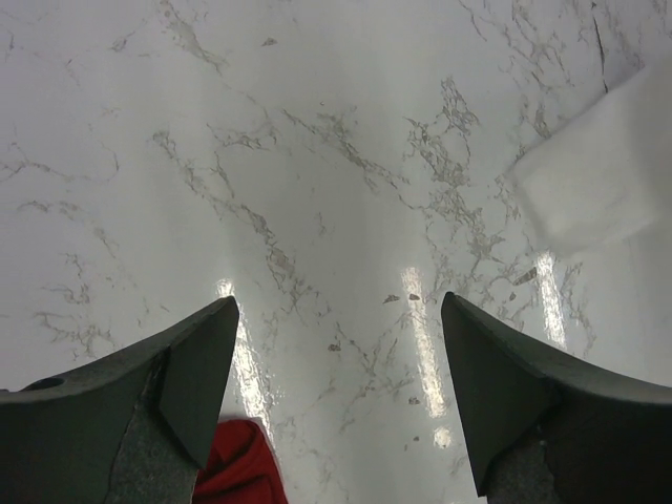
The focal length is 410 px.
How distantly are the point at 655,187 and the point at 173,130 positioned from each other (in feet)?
1.430

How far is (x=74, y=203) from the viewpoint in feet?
0.992

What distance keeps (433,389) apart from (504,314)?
92 mm

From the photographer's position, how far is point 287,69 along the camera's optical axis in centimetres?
32.6

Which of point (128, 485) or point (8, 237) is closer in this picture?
point (128, 485)

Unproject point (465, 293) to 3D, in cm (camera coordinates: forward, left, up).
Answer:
(35.9, -10.8, -3.5)

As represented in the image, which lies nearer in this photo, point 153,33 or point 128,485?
point 128,485

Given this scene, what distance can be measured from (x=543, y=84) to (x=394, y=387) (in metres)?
0.299

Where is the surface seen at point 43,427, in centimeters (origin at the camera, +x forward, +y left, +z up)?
(5.4, 4.0, -2.3)

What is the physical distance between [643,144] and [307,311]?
350 millimetres

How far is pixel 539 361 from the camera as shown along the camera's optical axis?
8.8cm

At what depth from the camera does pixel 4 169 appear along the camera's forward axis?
294mm

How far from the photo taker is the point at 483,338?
0.354ft

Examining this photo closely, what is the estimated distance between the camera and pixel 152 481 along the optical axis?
0.085 m

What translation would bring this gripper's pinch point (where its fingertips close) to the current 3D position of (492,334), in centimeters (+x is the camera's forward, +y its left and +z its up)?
(-4.4, -4.0, -0.2)

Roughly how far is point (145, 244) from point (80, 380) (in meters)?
0.259

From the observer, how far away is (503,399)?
95 millimetres

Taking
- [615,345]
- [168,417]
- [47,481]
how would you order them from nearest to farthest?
[47,481] → [168,417] → [615,345]

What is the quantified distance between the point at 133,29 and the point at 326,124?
159 mm

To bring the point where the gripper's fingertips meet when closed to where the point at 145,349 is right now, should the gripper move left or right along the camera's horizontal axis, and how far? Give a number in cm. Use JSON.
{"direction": "left", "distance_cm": 4.4}

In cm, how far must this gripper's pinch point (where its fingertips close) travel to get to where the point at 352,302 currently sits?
19.4

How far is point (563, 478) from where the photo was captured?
0.228 feet

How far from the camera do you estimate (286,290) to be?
0.332 metres

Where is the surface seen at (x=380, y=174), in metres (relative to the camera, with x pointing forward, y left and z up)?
(0.342, -0.032, 0.066)

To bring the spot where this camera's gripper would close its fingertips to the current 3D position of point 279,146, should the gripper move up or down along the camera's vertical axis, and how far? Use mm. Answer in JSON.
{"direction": "up", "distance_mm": 104}

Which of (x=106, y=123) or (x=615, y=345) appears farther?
(x=615, y=345)

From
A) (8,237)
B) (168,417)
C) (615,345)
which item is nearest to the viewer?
(168,417)
